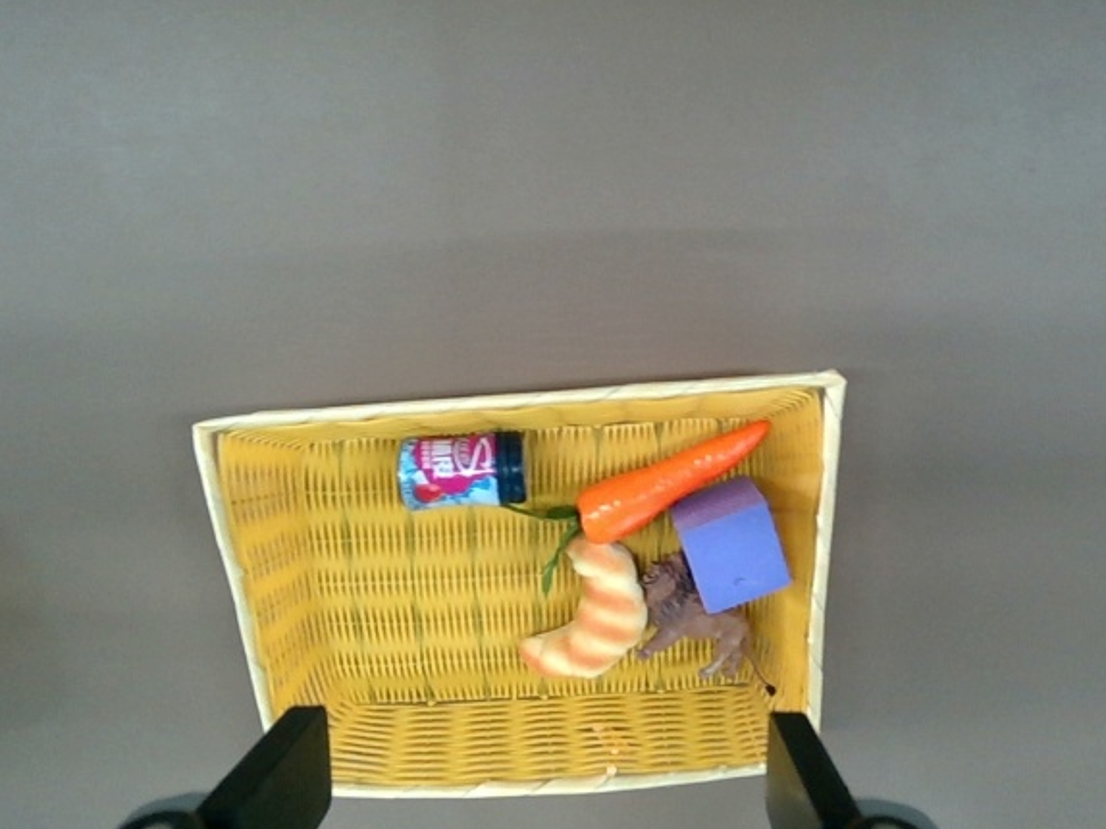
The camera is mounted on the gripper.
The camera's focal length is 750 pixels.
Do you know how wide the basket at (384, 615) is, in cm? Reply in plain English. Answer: About 38.4 cm.
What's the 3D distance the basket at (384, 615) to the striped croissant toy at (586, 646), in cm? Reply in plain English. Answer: roughly 15.3 cm
